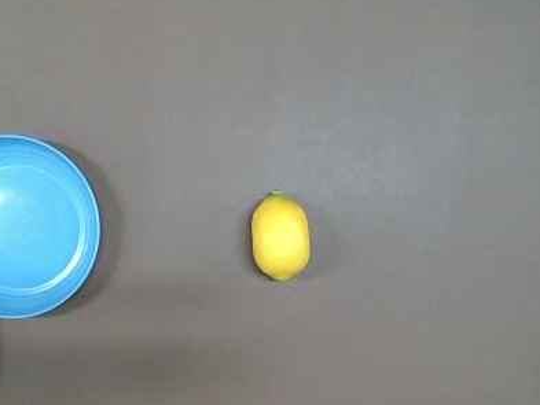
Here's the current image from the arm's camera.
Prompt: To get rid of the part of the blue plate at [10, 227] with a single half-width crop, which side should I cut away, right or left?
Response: left

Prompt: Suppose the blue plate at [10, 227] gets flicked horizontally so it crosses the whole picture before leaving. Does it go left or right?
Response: right

